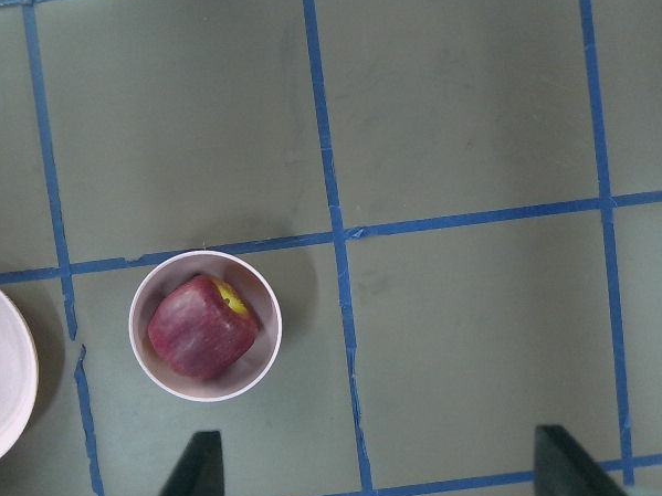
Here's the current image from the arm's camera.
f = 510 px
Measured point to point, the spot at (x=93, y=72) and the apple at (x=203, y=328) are 24.7 centimetres apart.
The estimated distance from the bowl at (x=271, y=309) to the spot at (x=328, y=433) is 12.8 centimetres.
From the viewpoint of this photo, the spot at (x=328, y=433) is 46.0 centimetres away.
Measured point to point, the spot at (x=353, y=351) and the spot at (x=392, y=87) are 23.4 centimetres apart.
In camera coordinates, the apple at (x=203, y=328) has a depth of 39.0 centimetres.
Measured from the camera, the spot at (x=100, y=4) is 44.5 centimetres away.
